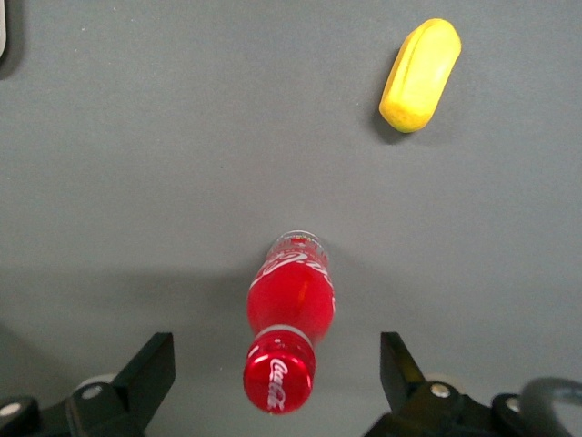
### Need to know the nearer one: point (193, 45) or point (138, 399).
Pretty sure it's point (138, 399).

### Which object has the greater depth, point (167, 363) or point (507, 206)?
The more distant is point (507, 206).

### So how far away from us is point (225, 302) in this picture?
It's 12.3 inches away.

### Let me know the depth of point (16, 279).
12.3 inches, roughly.

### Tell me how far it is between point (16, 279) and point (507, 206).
roughly 17.2 inches

